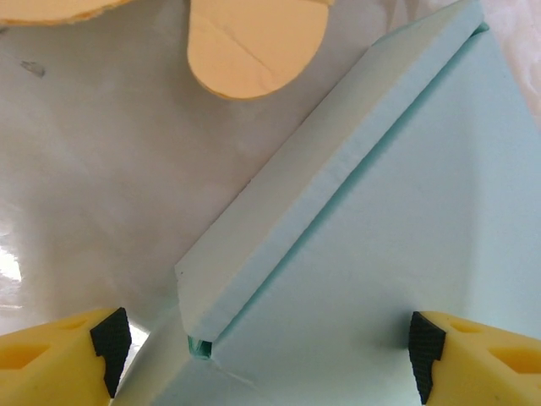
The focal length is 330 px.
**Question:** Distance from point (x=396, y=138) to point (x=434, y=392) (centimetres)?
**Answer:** 6.3

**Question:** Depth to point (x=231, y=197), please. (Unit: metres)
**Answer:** 0.109

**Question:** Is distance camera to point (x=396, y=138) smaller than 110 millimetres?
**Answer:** Yes.

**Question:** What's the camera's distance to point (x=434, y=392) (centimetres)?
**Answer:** 8.1

